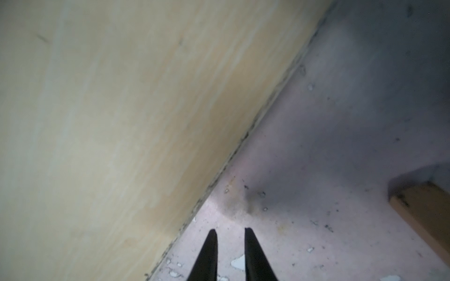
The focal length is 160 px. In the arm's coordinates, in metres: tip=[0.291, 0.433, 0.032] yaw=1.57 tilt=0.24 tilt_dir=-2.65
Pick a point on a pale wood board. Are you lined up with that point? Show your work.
Pale wood board: pixel (138, 86)
Going straight down, the gripper lands at: (230, 218)
Offset right in the picture ≈ -0.045 m
Offset up in the picture ≈ 0.079 m
Picture right, in the arm's axes = (cos(yaw), sin(yaw)) = (cos(1.57), sin(1.57)) = (0.001, 1.000)
Picture up, in the arm's axes = (-sin(yaw), cos(yaw)) = (-1.000, 0.001)
Move = offset right × picture right + offset up × picture up = -0.045 × (0.001, 1.000) + 0.079 × (-1.000, 0.001) = (-0.079, -0.045) m
New position = tip + move = (0.291, 0.433) + (-0.079, -0.045) = (0.212, 0.388) m
Length of the move = √((-0.079)² + (-0.045)²) = 0.091 m
Lined up (within 0.02 m)? 0.091 ≥ 0.02, so no
